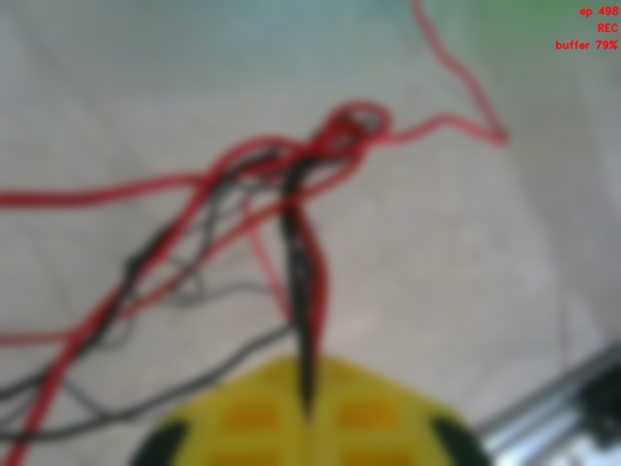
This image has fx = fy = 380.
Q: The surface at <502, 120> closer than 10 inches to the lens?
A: No
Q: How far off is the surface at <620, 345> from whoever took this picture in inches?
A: Approx. 15.6 inches
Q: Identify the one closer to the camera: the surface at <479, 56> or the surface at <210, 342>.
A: The surface at <210, 342>
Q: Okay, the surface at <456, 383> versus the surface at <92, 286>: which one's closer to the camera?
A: The surface at <92, 286>
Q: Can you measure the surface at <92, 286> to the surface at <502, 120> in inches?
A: Approx. 12.7 inches
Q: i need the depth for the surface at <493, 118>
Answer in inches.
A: Approx. 12.2 inches
